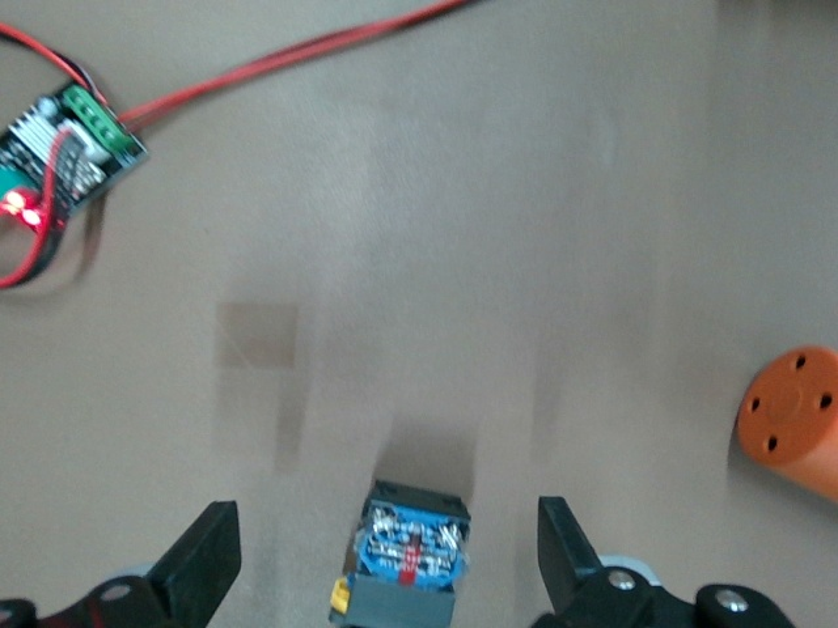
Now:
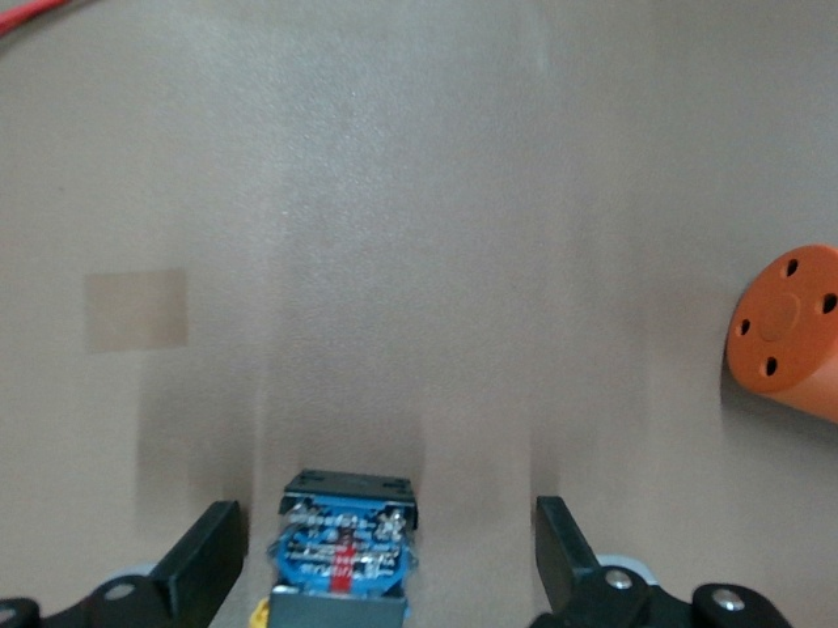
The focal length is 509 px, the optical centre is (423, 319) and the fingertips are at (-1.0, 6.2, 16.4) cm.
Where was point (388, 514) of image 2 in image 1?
[448, 527]
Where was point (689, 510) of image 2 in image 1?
[689, 549]
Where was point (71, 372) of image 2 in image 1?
[200, 379]
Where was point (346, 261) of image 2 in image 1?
[426, 311]
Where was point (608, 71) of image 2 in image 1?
[663, 170]
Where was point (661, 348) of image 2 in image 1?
[681, 411]
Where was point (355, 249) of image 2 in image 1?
[435, 303]
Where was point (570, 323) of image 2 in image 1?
[606, 382]
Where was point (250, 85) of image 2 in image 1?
[363, 157]
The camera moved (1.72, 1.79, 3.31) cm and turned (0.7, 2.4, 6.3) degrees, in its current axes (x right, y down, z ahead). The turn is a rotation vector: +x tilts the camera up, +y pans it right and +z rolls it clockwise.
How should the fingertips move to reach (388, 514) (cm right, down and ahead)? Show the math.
In image 1: (448, 527)
Lens distortion: small
Without the rotation = (448, 527) rotated by (-0.7, -2.4, -6.3) degrees = (450, 531)
Shift in x = 450 − 388 = 62 px
Pixels from centre = 450 − 423 = 27 px
Depth = (focal length × move right − pixels from centre × move ahead) ÷ shift = (509 × 1.72 − 27 × 3.31) ÷ 62 = (875.48 − 89.37) ÷ 62 = 786.11 ÷ 62 = 12.7 cm
Right of the camera = (x − centre x) × depth ÷ focal length = (388 − 423) × 12.7 ÷ 509 = -0.9 cm
Down from the camera = (y − centre y) × depth ÷ focal length = (514 − 319) × 12.7 ÷ 509 = 4.9 cm
From the fingertips = (right, down, depth) − fingertips = (-0.9, 4.9, 12.7) − (-1.0, 6.2, 16.4) = (0.1, -1.3, -3.7) cm
Between the fingers? maybe
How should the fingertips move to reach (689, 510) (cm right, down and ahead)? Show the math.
In image 1: (689, 549)
Lens distortion: small, but the shift is too small to rely on once the turn is undone
Depth ≈ 15.6 cm
Right of the camera ≈ 8.3 cm
Down from the camera ≈ 5.9 cm
From the fingertips = (right, down, depth) − fingertips = (8.3, 5.9, 15.6) − (-1.0, 6.2, 16.4) = (9.3, -0.3, -0.8) cm
Between the fingers? no
